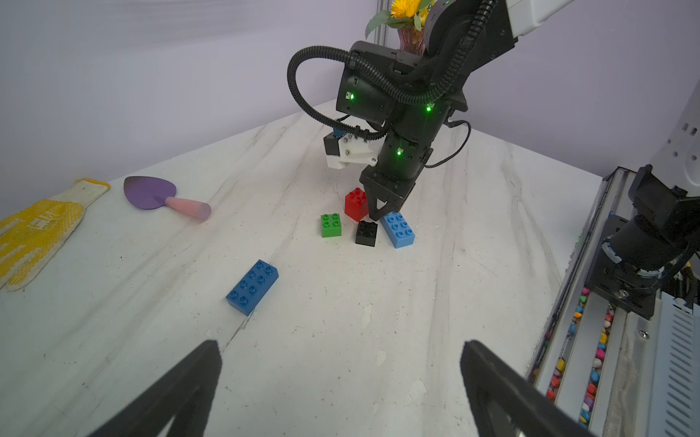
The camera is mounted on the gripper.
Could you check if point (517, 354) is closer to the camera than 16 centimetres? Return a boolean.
False
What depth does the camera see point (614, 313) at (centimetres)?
About 33.8 centimetres
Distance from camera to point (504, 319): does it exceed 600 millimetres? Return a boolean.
False
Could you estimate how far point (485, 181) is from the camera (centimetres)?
About 53.2 centimetres
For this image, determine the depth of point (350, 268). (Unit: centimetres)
About 37.1 centimetres
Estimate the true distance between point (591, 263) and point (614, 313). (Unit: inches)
About 3.1 inches
